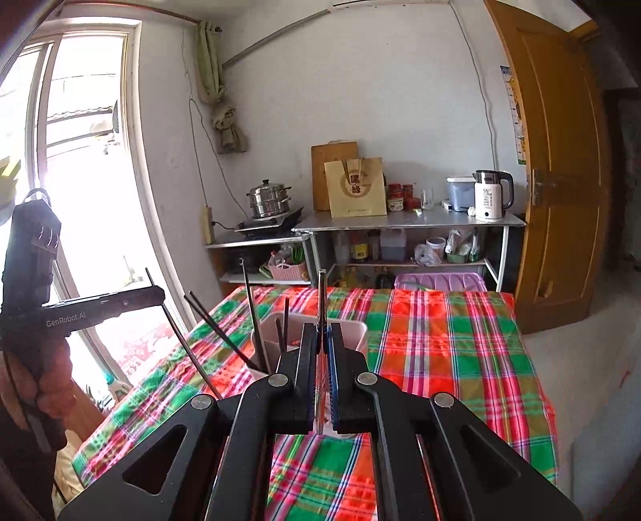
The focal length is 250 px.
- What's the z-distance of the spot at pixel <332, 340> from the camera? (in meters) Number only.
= 0.10
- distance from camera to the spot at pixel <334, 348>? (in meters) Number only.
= 0.10
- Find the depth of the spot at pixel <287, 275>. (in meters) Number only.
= 1.42
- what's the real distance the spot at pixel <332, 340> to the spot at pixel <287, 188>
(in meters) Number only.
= 1.47
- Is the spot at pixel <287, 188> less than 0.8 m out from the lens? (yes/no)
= no
